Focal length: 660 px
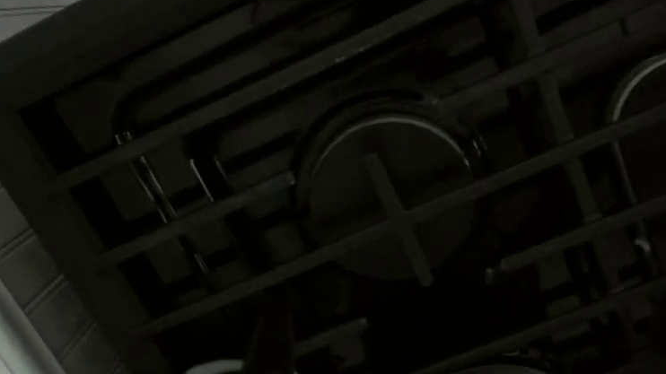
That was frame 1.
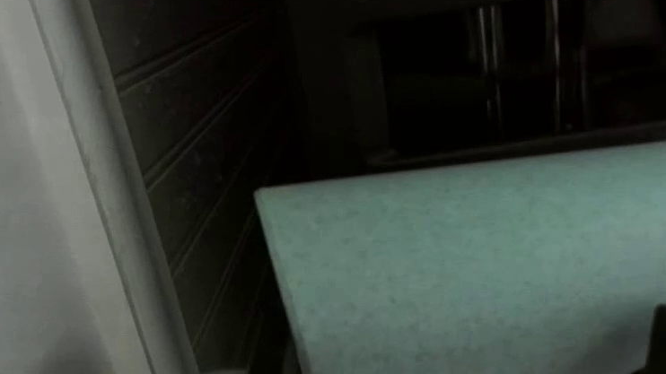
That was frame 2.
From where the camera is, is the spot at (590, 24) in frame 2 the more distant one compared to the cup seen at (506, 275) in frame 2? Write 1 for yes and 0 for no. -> 1
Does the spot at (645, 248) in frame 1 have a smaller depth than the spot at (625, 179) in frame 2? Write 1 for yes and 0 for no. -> 0
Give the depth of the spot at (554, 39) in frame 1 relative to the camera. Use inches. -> 14.3
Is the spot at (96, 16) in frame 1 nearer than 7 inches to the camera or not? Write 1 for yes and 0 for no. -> 0
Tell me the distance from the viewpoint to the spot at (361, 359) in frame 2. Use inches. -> 5.2
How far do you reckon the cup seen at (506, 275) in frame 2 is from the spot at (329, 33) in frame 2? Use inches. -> 3.5
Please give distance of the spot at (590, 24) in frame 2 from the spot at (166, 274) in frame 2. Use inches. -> 7.5
